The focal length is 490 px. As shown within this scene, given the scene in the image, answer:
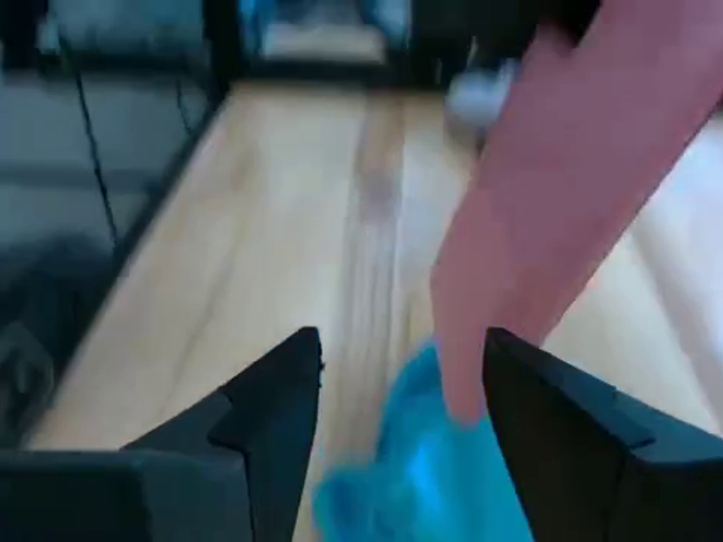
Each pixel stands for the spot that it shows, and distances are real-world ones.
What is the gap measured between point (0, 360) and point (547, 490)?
0.277 meters

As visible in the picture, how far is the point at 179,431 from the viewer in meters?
0.064

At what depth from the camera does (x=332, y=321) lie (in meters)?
0.334

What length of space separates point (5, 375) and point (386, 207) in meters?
0.290

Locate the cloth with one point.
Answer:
[407,461]

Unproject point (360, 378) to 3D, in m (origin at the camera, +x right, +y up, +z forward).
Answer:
(0.000, -0.066, 0.301)

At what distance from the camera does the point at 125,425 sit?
277mm

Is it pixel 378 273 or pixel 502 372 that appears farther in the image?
pixel 378 273

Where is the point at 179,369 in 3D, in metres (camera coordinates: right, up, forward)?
(-0.112, -0.061, 0.304)

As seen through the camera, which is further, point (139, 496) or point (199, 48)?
point (199, 48)

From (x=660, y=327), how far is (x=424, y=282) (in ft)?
0.539

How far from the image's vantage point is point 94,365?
1.003 feet

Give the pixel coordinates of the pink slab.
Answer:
[597, 179]

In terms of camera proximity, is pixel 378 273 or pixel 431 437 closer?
pixel 431 437

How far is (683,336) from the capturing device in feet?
1.074

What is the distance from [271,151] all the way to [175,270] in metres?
0.178

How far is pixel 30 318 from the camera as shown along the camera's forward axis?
31.9 centimetres

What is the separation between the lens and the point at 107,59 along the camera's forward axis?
1.967 ft

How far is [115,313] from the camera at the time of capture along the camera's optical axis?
1.104 feet
